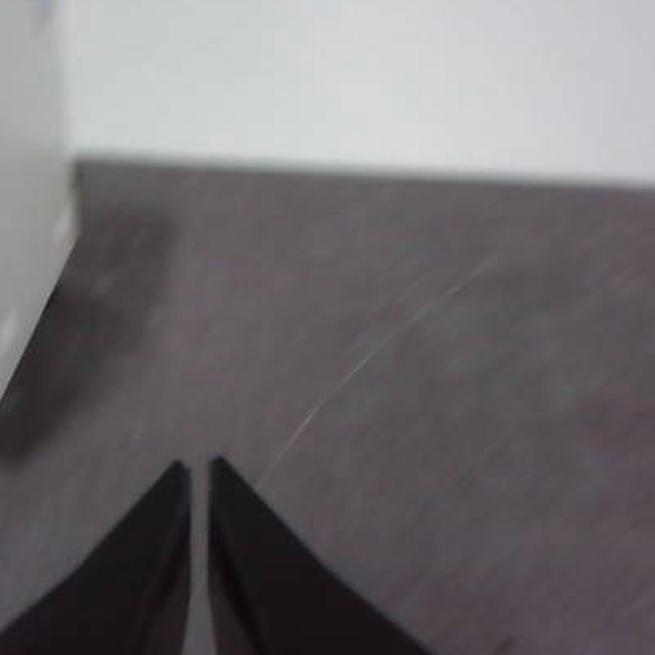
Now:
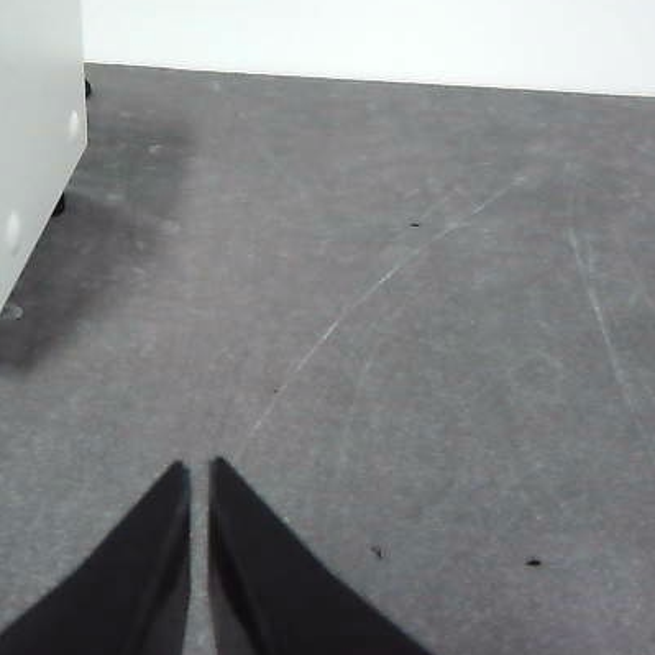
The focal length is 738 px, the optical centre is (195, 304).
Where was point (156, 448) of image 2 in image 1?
hidden
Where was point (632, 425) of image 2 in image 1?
[593, 508]
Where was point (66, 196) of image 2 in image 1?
[56, 291]
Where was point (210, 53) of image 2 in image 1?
[192, 144]
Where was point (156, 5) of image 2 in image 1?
[141, 102]
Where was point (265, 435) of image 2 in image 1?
hidden
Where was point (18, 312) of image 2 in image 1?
[13, 407]
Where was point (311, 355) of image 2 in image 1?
[291, 443]
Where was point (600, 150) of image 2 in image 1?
[559, 236]
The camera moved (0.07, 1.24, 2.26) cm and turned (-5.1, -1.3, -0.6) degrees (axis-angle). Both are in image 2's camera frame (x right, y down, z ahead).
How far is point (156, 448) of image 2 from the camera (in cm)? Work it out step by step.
Match in image 1: hidden, so can't triangulate
Depth ~ 28.5 cm
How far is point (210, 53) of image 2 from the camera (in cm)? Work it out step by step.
Match in image 1: (192, 144)
Lens distortion: small
With the camera's turn undone = (192, 144) rotated by (5.1, 1.3, 0.6) degrees = (211, 74)
Shift in y = 74 - 53 = 21 px
Pixels from centre = 74 - 304 = -230 px
Depth = (focal length * move down - pixels from centre * move ahead) / shift = (738 * 1.24 - (-230) * 2.26) / 21 = (915.12 - (-519.8)) / 21 = 1434.92 / 21 = 68.3 cm
